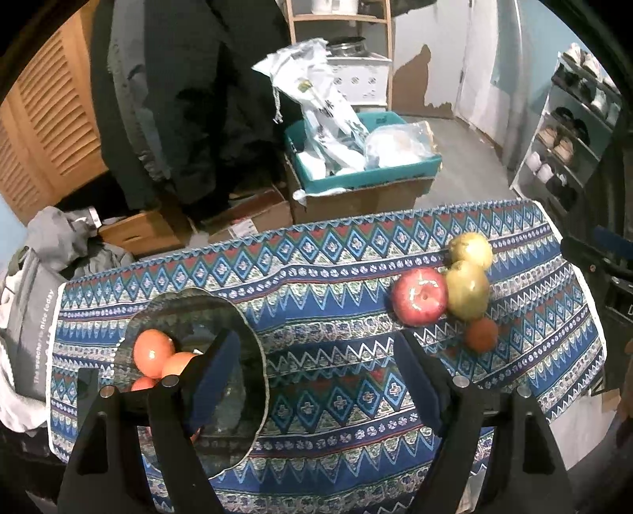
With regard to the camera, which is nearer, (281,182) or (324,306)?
(324,306)

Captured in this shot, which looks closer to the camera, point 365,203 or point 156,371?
point 156,371

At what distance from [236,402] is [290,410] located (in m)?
0.071

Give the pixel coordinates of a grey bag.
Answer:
(32, 316)

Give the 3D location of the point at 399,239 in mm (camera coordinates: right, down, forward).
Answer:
(128, -42, 351)

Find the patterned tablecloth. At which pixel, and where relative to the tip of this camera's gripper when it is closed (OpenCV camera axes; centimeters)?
[340,395], offset (2.8, 10.6, 10.6)

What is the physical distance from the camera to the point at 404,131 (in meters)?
0.477

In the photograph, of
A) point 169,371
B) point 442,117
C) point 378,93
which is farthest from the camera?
point 442,117

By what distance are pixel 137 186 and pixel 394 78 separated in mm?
1571

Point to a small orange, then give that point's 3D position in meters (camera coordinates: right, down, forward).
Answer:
[481,335], at (0.208, 0.086, 0.243)

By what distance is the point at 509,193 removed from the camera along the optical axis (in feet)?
3.137

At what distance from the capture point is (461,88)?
1.176 meters

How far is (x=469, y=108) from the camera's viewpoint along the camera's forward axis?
1236mm

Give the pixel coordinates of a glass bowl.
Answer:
[237,427]

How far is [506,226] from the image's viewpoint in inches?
13.95

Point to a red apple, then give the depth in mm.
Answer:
(420, 295), 252 mm

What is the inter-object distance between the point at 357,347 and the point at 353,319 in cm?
3.6

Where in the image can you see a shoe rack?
(570, 131)

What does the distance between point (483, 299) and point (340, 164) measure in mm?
417

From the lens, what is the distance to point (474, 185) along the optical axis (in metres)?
0.983

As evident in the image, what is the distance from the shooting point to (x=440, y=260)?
33.9 centimetres

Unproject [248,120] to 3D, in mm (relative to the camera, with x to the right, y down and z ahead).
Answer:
(-156, -342, 481)

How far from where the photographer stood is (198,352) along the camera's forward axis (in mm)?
287
